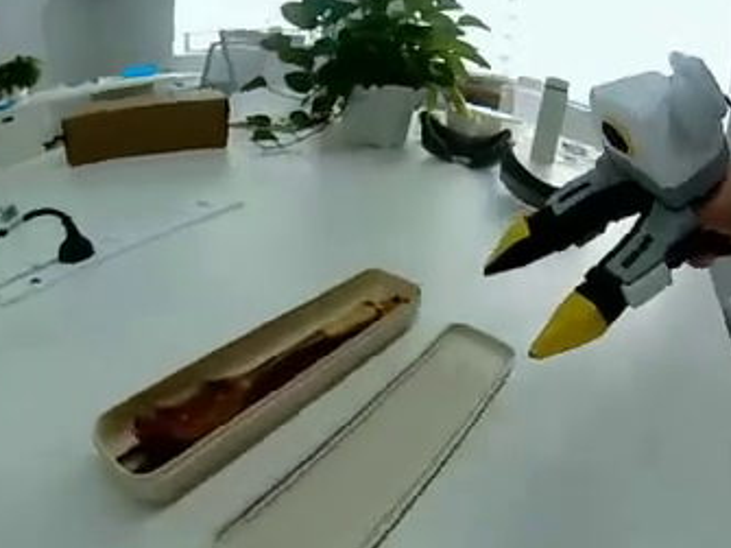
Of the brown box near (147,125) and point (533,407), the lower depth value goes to point (533,407).
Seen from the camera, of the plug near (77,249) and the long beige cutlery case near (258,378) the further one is the plug.
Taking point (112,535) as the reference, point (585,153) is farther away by 1202 millimetres.
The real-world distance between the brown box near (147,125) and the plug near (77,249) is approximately 439 millimetres.
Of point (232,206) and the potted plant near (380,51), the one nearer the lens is point (232,206).
